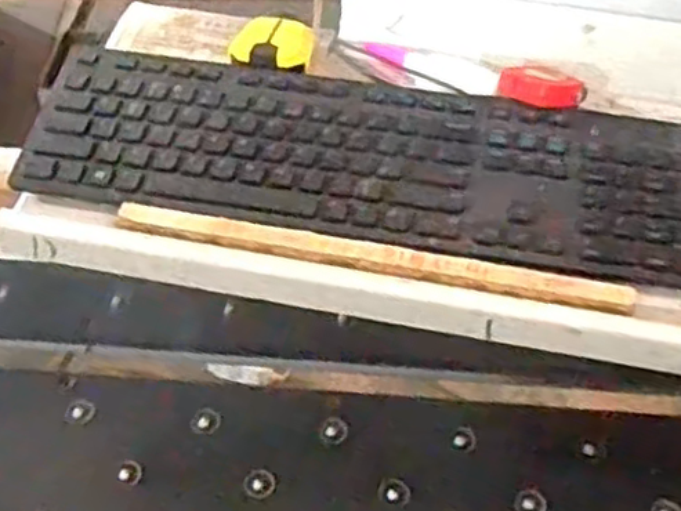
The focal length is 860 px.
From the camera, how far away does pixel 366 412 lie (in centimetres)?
67.6

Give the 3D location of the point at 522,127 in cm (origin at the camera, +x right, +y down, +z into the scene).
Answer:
(12.1, -8.5, 56.9)

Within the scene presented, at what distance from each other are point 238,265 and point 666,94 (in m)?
0.333

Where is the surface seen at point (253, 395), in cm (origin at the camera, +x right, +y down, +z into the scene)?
(-6.9, 11.2, 68.4)

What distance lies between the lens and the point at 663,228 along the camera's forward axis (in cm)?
53.2

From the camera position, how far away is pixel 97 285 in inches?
29.27

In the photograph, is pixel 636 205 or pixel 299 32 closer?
pixel 636 205

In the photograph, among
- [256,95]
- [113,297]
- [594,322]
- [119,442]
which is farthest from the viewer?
[113,297]

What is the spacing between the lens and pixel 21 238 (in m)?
0.550

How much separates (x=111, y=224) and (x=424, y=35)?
27.1cm

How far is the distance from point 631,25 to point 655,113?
0.065 m

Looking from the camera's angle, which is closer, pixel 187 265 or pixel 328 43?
pixel 187 265

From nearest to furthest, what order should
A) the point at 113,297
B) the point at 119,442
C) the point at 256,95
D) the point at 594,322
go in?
the point at 594,322
the point at 256,95
the point at 119,442
the point at 113,297

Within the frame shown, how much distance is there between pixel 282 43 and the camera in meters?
0.607

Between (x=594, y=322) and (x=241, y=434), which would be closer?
(x=594, y=322)

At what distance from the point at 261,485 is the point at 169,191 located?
232 millimetres

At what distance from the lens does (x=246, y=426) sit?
664 millimetres

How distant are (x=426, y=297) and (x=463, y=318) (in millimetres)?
26

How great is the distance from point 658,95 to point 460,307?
0.237m

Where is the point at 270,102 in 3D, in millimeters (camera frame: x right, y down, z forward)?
(-48, -103, 582)

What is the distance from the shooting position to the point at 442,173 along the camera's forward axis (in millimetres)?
548

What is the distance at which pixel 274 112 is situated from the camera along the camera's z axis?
0.578 m

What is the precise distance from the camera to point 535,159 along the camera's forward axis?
1.818ft
